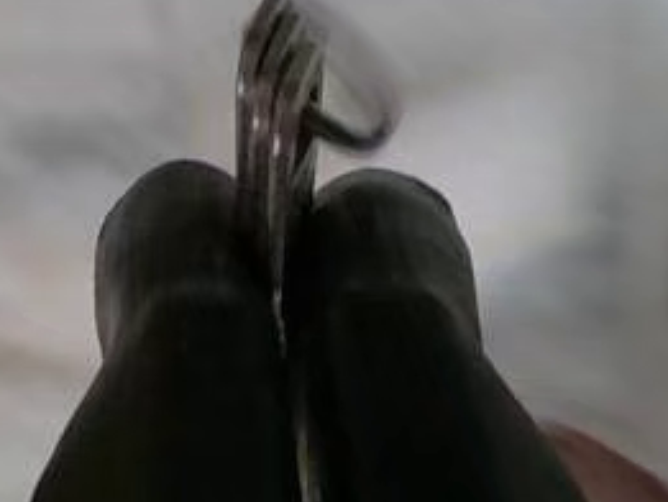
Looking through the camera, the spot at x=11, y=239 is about 78.8 centimeters away.
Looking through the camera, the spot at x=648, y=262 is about 87.7 centimeters away.
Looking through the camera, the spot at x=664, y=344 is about 90.8 centimeters away.
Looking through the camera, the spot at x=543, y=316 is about 88.2 centimeters away.
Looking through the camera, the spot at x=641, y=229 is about 86.3 centimeters away.
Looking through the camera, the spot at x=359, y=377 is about 6.9 centimeters away.
